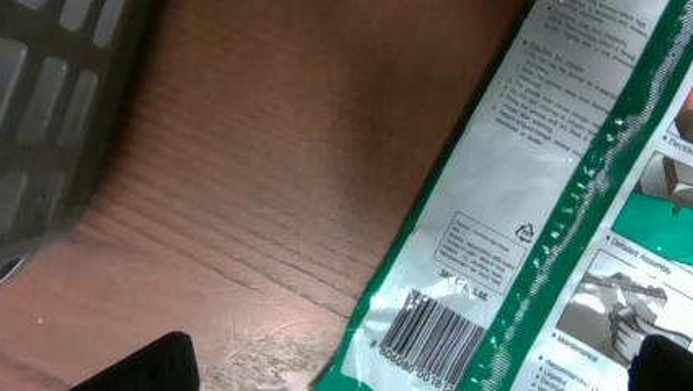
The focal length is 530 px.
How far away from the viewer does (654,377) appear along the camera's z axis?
8.3 centimetres

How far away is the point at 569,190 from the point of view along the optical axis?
0.217 meters

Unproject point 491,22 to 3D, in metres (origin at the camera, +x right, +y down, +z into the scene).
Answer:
(0.066, -0.079, 0.233)

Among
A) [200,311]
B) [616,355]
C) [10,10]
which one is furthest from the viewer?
[200,311]

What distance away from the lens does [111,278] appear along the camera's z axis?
0.249 meters

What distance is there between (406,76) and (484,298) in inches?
4.09

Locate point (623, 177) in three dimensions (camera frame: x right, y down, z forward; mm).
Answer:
(117, -7, 212)

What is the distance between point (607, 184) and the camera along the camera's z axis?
0.701ft

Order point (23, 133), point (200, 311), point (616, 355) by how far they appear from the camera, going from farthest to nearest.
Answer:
point (200, 311) > point (616, 355) > point (23, 133)

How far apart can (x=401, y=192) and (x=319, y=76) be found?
0.064 metres

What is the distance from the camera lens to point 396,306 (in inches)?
8.97

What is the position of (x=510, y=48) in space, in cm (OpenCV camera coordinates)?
(7.2, -6.5, 22.4)

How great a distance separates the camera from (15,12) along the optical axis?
0.479ft

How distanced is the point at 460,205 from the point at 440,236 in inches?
0.62

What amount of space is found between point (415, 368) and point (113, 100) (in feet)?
0.556

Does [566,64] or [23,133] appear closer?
[23,133]

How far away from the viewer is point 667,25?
0.684ft

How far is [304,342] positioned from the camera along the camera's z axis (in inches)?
9.51

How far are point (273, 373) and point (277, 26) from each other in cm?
15.5

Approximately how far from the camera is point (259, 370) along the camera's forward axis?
24.3cm

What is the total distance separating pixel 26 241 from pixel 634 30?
0.251 meters

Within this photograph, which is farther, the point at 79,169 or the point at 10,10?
the point at 79,169
